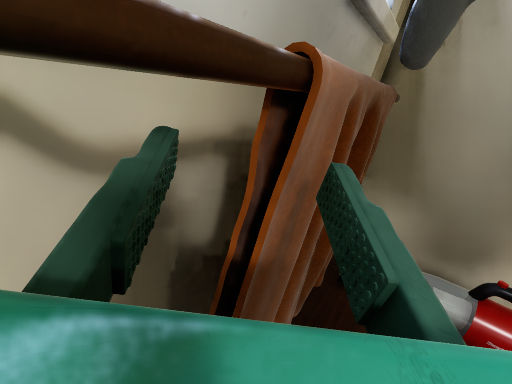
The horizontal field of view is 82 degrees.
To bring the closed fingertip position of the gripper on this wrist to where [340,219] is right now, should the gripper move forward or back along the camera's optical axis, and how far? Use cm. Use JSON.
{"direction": "back", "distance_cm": 2.6}

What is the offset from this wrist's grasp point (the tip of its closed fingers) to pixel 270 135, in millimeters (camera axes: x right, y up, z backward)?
(10, 17, -26)

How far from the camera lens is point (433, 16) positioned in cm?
29.3

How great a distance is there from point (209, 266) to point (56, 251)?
0.948 ft

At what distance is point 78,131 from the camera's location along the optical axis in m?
0.151

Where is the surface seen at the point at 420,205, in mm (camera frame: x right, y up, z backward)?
(432, -35, -775)

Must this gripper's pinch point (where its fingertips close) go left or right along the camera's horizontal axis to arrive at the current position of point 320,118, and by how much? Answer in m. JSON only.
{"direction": "right", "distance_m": 0.037}

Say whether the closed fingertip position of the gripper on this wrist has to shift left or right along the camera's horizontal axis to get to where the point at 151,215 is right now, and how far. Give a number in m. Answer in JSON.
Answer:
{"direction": "left", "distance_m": 0.033}

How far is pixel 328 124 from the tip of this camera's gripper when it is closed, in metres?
0.062

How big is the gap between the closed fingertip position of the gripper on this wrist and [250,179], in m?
0.029

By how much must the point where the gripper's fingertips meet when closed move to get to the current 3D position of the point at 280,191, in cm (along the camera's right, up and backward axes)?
(1.5, -1.5, -1.1)

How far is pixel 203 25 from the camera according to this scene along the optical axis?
75mm

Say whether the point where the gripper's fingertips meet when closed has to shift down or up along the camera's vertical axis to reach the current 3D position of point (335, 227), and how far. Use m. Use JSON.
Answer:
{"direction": "down", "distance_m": 0.030}

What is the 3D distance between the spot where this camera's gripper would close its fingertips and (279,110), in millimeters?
41

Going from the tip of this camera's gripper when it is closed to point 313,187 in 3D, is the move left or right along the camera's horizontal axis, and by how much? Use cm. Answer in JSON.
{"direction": "right", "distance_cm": 4.0}

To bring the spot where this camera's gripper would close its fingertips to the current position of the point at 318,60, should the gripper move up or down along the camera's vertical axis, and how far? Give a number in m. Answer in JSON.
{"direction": "up", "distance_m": 0.045}

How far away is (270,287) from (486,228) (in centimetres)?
74.1

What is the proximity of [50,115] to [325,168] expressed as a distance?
157 mm

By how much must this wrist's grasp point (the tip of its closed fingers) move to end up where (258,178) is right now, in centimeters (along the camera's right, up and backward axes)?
(0.3, -0.8, -3.2)

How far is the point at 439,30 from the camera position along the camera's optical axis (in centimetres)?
31.1
